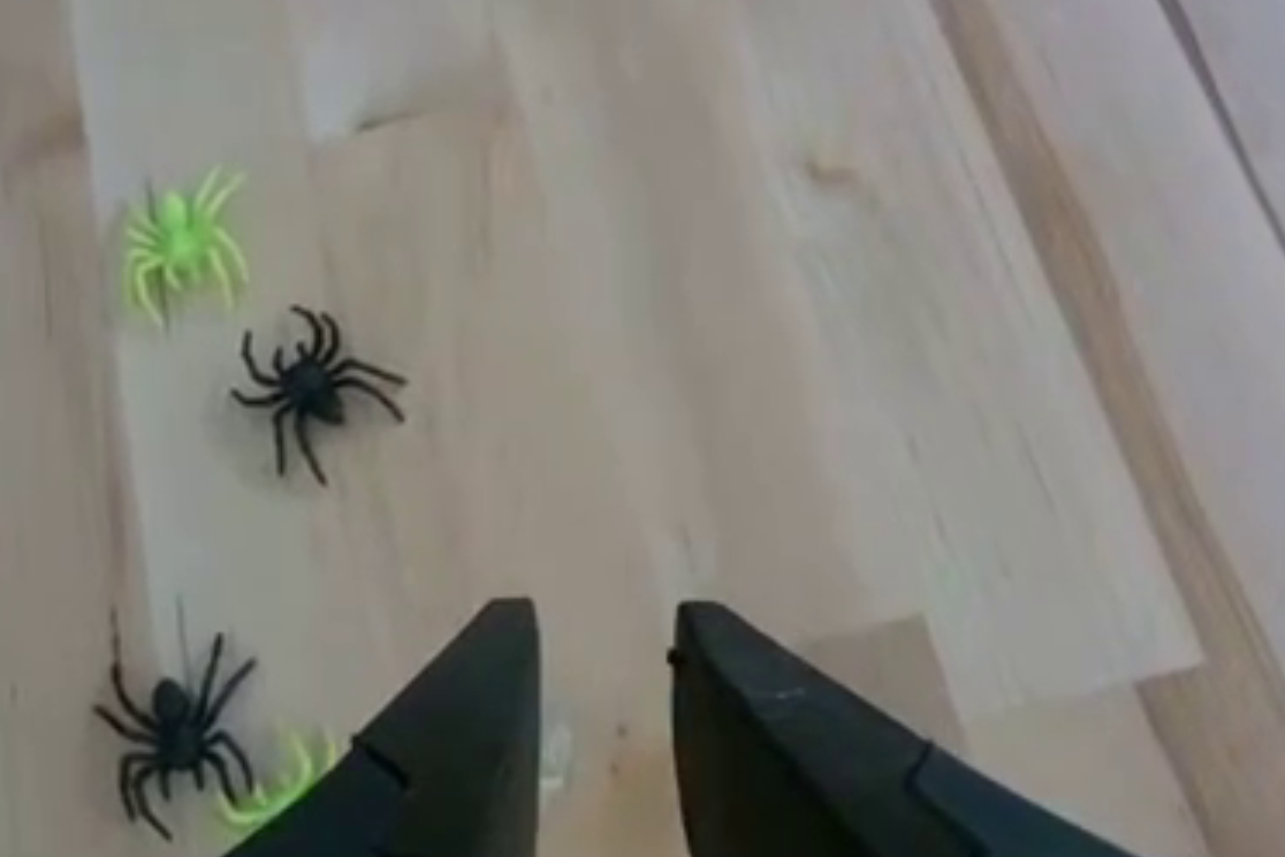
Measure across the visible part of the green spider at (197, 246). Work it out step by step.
Real size ≈ 2.3 cm
Edges: (127, 249), (238, 245)
Size in the image = sqrt((238 - 127)^2 + (249 - 245)^2) = 111 px
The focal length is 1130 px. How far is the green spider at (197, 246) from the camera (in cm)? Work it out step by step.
Depth = focal length * real size / size in the image = 1130 * 2.3 / 111 = 23.4 cm
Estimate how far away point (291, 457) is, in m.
0.211
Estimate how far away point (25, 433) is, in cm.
21.6
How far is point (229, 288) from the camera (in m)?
0.222
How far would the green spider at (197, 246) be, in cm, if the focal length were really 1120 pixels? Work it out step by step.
Depth = focal length * real size / size in the image = 1120 * 2.3 / 111 = 23.2 cm
